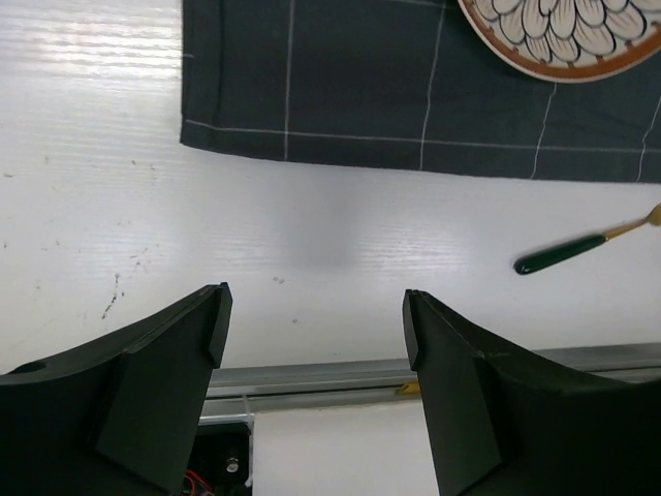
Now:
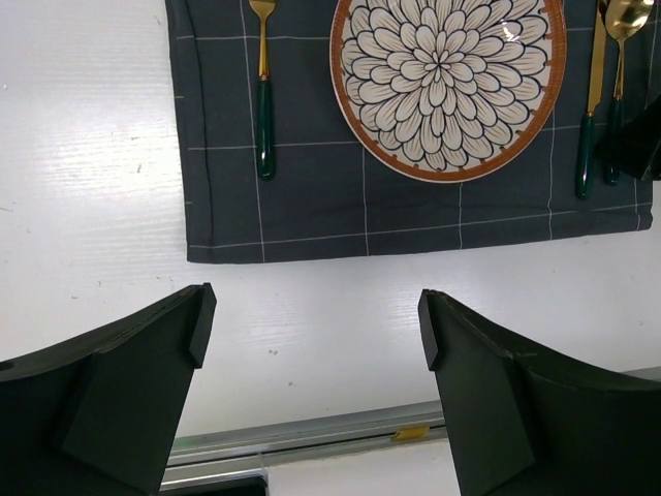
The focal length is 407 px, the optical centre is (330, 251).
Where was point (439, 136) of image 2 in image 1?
[546, 16]
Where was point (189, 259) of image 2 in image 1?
[182, 141]
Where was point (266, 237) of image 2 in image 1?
[293, 125]
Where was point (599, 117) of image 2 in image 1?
out of view
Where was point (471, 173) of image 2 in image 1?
[584, 72]
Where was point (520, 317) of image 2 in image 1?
[572, 272]
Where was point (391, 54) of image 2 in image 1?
out of view
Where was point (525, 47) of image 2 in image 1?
out of view
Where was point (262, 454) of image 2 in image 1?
[248, 397]
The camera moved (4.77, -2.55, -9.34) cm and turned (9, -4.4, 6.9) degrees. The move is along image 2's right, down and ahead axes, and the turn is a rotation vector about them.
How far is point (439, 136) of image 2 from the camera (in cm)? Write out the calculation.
Same point in image 1: (546, 16)
Lens distortion: small
With the camera's turn undone = (546, 16) rotated by (-9, 4.4, -6.9) degrees = (543, 63)
Shift in x = 543 - 439 = 104 px
Pixels from centre = 543 - 330 = 213 px
Depth = (focal length × move right - pixels from centre × move ahead) / shift = (407 × 4.77 - 213 × (-9.34)) / 104 = (1941.39 - (-1989.42)) / 104 = 3930.81 / 104 = 37.8 cm
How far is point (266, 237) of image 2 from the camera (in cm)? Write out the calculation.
Same point in image 1: (293, 125)
Lens distortion: small
With the camera's turn undone = (293, 125) rotated by (-9, 4.4, -6.9) degrees = (315, 196)
Shift in x = 315 - 266 = 49 px
Pixels from centre = 315 - 330 = -15 px
Depth = (focal length × move right - pixels from centre × move ahead) / shift = (407 × 4.77 - (-15) × (-9.34)) / 49 = (1941.39 - 140.1) / 49 = 1801.29 / 49 = 36.8 cm
